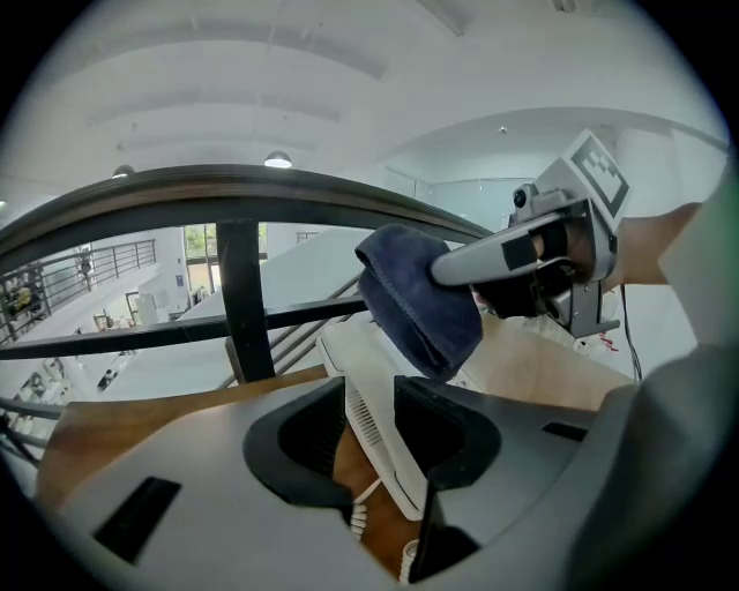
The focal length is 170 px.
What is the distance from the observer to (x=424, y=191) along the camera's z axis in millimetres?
4919

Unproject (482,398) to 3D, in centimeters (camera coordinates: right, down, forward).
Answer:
(4.7, 4.4, 6.3)

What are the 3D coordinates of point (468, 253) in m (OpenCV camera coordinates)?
(0.064, -0.030, 0.110)

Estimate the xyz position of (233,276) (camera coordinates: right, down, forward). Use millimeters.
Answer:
(-213, -32, 224)

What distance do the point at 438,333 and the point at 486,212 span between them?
5.150 meters

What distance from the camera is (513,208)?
3281mm

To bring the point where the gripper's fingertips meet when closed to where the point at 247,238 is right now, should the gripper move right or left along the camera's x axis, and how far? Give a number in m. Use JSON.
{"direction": "left", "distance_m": 0.191}

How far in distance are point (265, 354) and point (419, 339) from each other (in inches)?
11.12

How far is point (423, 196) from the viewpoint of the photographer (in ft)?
16.339

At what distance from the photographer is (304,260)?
2141 mm

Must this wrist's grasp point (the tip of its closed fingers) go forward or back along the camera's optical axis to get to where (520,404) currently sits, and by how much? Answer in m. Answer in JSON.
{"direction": "back", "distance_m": 0.060}

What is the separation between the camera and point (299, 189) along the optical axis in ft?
0.689

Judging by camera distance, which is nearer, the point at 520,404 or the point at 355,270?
the point at 520,404

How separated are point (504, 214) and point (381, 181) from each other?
10.459ft

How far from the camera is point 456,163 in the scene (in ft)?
12.274

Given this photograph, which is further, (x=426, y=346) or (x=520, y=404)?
(x=426, y=346)

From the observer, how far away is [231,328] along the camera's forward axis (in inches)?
9.41

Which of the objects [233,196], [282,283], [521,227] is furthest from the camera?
[282,283]

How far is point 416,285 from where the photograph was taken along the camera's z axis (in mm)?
136

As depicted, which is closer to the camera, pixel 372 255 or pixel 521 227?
pixel 521 227

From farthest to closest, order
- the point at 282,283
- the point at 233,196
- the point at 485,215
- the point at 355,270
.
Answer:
the point at 485,215 → the point at 355,270 → the point at 282,283 → the point at 233,196

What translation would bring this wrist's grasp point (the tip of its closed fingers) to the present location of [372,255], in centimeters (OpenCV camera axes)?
(-0.9, -8.8, 3.2)

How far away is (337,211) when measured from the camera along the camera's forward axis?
260mm

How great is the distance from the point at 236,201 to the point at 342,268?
91.30 inches

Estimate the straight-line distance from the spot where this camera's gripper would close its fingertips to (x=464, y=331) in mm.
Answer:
72

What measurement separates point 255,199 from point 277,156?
4.695m

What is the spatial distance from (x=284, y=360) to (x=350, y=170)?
4.823 meters
